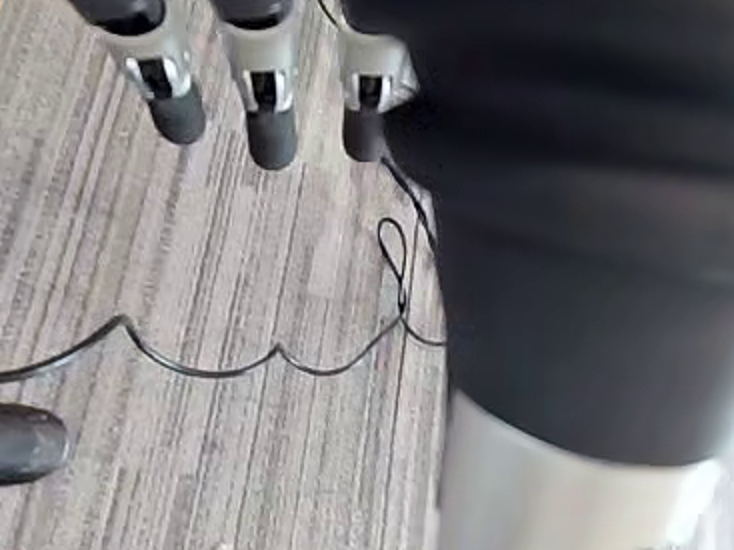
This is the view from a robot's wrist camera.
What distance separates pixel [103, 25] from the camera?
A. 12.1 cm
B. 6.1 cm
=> A
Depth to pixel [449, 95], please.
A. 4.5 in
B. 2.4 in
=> B
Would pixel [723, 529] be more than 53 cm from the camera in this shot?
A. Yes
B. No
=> A
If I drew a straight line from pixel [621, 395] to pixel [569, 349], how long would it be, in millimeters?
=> 7 mm
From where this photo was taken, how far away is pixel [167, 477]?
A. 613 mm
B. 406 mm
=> A
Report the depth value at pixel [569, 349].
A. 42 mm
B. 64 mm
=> B
